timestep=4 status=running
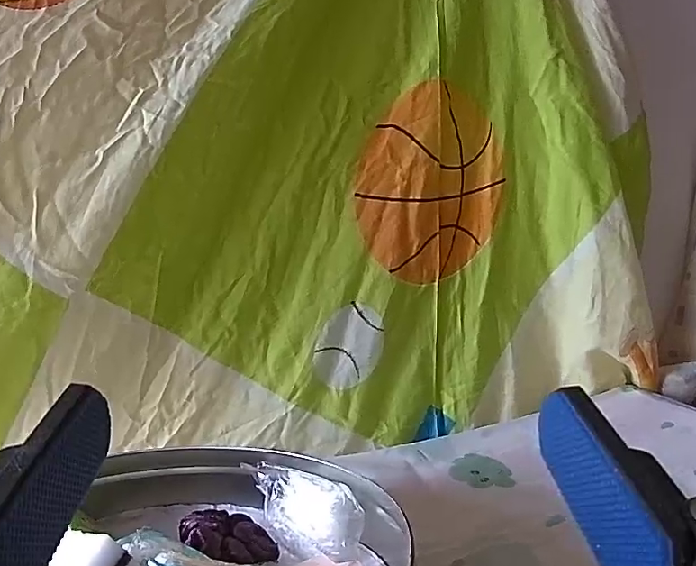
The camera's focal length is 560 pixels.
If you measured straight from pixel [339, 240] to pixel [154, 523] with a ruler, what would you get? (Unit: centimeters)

25.7 centimeters.

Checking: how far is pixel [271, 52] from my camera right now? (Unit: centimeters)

39.8 centimeters.

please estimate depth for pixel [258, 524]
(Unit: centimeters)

32.9 centimeters.

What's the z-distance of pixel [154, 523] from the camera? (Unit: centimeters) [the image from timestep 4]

33.2 centimeters.

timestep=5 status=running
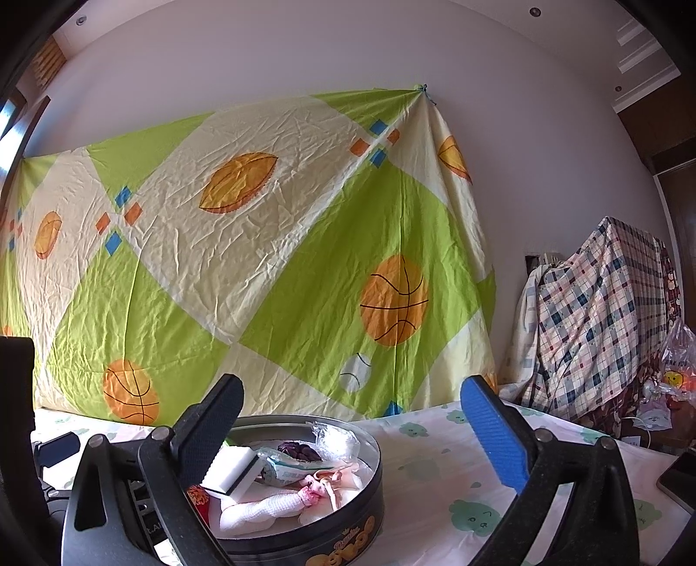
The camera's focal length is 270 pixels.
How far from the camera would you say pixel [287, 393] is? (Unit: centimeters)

45.6 centimeters.

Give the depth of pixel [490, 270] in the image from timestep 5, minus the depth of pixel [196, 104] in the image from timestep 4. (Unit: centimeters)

11.9 centimeters.

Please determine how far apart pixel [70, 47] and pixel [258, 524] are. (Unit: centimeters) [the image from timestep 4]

37.1 centimeters.

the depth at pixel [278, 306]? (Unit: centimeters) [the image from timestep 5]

44.4 centimeters.

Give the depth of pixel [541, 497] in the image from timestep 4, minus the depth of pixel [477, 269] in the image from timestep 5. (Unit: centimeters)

-15.3 centimeters.

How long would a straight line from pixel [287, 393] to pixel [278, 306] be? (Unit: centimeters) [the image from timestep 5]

16.0 centimeters.

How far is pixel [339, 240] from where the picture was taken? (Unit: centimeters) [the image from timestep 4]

44.2 centimeters.

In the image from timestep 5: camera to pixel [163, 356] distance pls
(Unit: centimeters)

38.4 centimeters.

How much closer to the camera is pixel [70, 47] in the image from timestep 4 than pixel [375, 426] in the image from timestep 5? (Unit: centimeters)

7.2 centimeters.

